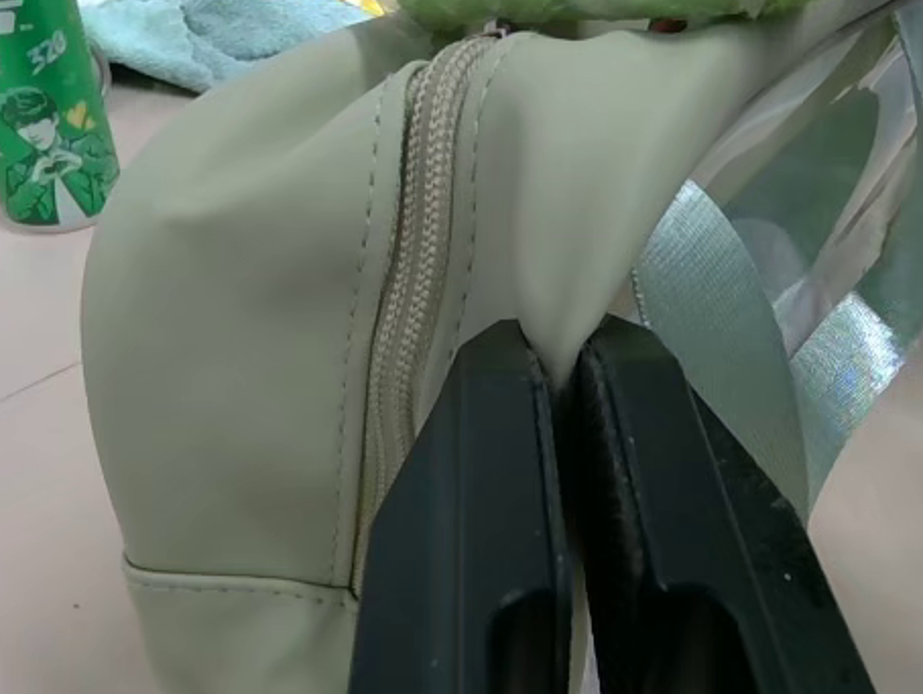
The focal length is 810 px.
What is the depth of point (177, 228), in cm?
11.6
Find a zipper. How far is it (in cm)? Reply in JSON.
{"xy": [434, 94], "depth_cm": 10.7}
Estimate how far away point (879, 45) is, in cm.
16.4
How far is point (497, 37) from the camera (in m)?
0.117
